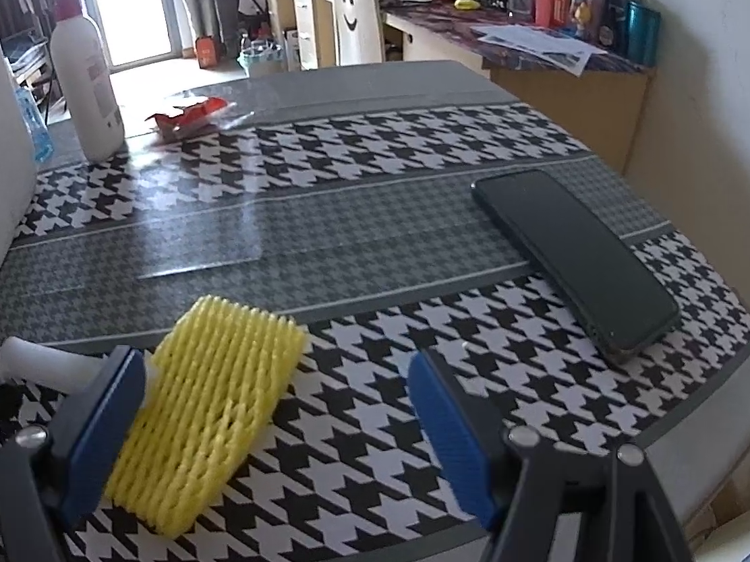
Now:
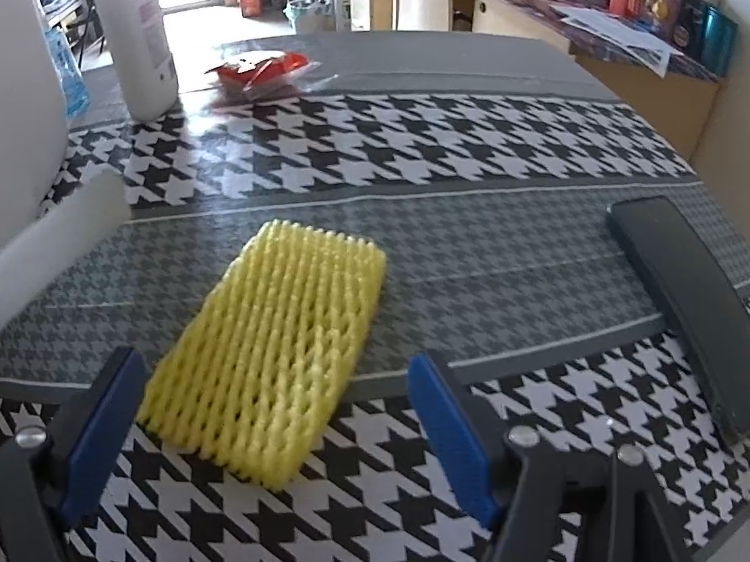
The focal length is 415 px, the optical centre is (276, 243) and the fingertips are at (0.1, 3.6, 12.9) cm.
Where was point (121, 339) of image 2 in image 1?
[76, 311]
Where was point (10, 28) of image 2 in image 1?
out of view
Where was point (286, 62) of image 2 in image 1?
[208, 105]
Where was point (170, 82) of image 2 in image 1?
[117, 129]
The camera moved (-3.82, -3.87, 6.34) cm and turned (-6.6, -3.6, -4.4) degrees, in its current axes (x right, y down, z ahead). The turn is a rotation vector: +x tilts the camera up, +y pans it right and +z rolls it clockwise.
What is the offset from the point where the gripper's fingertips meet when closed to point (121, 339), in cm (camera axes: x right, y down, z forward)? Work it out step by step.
Same point in image 1: (76, 311)
Lens distortion: large, but it mostly cancels out here
With the camera's turn undone = (76, 311) rotated by (6.6, 3.6, 4.4) degrees = (106, 248)
Parallax in y = 248 - 339 = -91 px
Pixels from centre = 248 - 243 = 5 px
Depth = (focal length · move down - pixels from centre · move ahead) / parallax = (415 · (-3.87) - 5 · 6.34) / (-91) = (-1606.05 - 31.7) / (-91) = -1637.75 / (-91) = 18.0 cm
Right of the camera ≈ -7.2 cm
Down from the camera ≈ 4.5 cm
Offset = (right, down, depth) - fingertips = (-7.2, 4.5, 18.0) - (0.1, 3.6, 12.9) = (-7.3, 0.9, 5.1) cm
Is that point where the fingertips would close? no
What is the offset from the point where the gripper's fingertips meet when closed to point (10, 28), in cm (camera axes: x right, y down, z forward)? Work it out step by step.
Same point in image 1: out of view, so can't triangulate
Estimated depth ≈ 19.5 cm
Right of the camera ≈ -16.8 cm
Down from the camera ≈ -13.6 cm
Offset = (right, down, depth) - fingertips = (-16.8, -13.6, 19.5) - (0.1, 3.6, 12.9) = (-16.9, -17.2, 6.6) cm
Is that point where the fingertips would close? no
